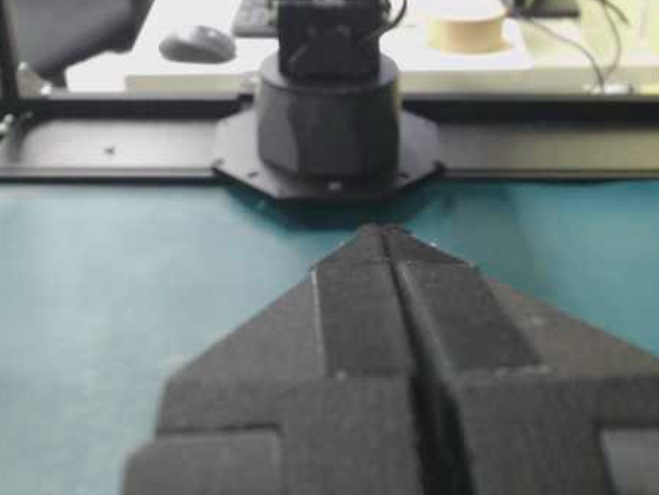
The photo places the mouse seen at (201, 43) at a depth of 979 mm.
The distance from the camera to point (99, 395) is 490 mm.
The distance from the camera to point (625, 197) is 654 mm.
